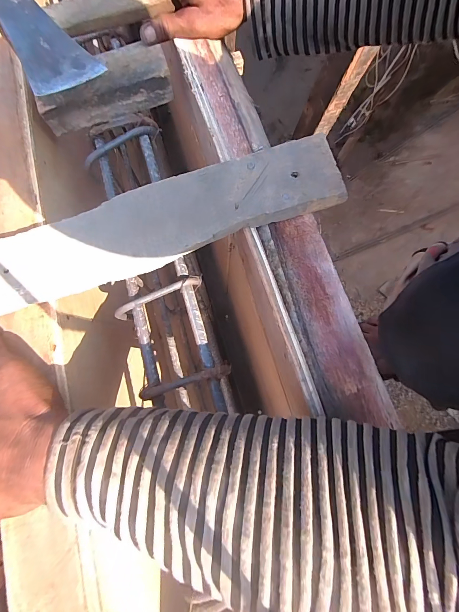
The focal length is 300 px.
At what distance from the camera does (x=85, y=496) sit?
19.1 centimetres

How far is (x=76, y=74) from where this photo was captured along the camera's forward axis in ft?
0.748

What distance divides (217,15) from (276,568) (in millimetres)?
442

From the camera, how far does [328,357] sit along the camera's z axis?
0.854 ft

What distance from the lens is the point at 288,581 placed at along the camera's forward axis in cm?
16.2

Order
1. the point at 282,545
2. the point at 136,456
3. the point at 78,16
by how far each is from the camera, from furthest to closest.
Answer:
the point at 78,16 → the point at 136,456 → the point at 282,545

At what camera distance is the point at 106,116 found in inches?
12.28

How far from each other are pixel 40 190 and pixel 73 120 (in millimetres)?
100

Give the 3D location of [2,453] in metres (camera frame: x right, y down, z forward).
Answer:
(-0.153, 0.095, 0.203)

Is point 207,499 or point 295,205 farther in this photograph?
point 295,205

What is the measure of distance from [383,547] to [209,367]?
17.0cm

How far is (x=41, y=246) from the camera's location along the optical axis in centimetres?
24.8

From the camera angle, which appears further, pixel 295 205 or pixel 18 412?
pixel 295 205

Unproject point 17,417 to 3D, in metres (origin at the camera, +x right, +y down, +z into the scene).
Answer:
(-0.149, 0.074, 0.210)

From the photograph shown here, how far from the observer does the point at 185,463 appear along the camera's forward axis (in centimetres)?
19.2

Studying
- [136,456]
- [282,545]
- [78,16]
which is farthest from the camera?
[78,16]

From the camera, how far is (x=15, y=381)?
0.710 ft

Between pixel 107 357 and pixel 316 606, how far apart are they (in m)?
0.307

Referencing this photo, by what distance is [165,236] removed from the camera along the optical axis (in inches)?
9.84

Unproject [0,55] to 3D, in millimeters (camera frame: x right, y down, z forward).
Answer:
(-261, -287, 289)

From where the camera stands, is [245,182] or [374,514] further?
[245,182]

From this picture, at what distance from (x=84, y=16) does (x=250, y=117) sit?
180mm

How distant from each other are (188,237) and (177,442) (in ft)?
0.512
